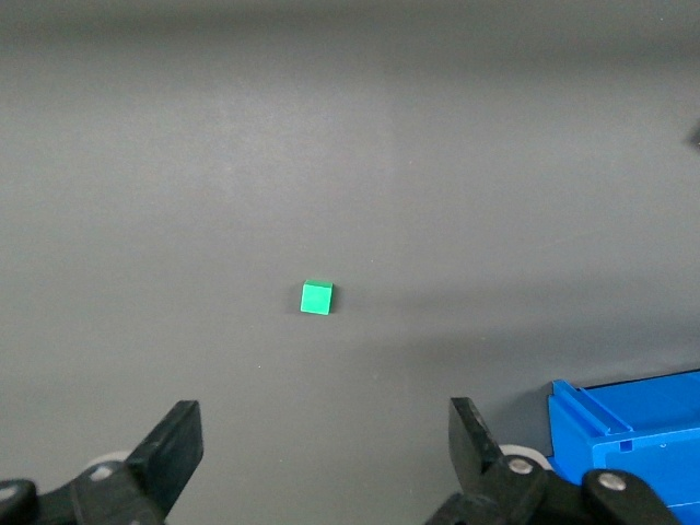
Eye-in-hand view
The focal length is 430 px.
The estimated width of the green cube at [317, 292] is 38 mm.
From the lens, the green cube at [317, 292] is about 560 mm away.
